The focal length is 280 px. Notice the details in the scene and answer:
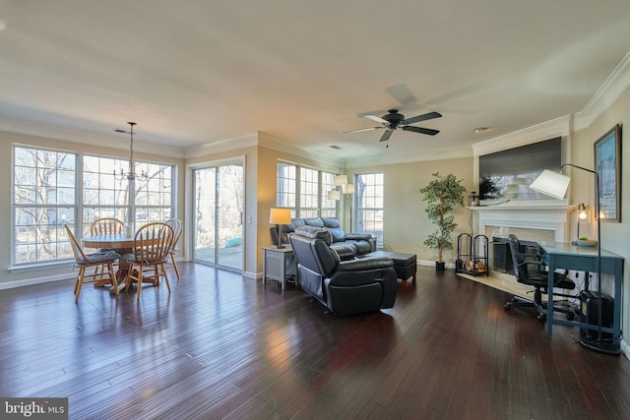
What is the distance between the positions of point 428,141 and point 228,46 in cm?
424

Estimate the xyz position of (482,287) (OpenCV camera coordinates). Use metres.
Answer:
(2.74, 1.27, 4.61)

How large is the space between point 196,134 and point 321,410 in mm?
4791

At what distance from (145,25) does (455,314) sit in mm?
4186

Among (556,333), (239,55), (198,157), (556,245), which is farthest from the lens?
(198,157)

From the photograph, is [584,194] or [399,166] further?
[399,166]

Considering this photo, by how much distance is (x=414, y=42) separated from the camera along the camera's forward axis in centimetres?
223

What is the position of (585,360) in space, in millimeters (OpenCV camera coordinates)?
(2322, 1294, 2426)

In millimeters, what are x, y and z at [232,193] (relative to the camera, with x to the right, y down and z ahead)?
(-1690, -344, 5805)

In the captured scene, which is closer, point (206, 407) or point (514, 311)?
point (206, 407)

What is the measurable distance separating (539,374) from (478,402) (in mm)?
752

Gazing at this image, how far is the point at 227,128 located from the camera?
15.6 ft

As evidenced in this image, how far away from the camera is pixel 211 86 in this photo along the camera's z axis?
307 centimetres

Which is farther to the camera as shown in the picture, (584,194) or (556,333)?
(584,194)

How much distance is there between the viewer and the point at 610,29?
2051 millimetres

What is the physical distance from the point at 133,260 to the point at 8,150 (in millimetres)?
2598

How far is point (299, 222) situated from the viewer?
562 cm

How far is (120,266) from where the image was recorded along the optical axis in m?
4.50

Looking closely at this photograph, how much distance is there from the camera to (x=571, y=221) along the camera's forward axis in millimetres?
4113

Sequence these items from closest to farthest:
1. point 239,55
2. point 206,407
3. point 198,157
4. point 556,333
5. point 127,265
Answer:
1. point 206,407
2. point 239,55
3. point 556,333
4. point 127,265
5. point 198,157

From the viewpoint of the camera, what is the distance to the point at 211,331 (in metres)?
2.90

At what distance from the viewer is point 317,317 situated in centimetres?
332

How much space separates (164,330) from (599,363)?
3997 millimetres
